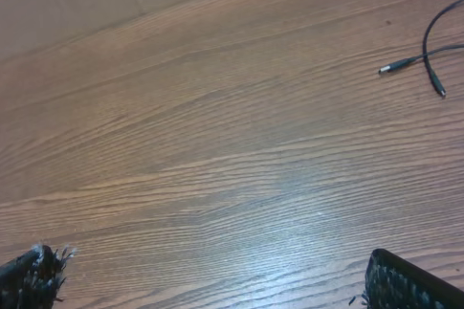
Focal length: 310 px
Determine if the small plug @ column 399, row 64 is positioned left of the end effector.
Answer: No.
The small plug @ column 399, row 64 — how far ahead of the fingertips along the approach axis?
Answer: 14.5 inches.
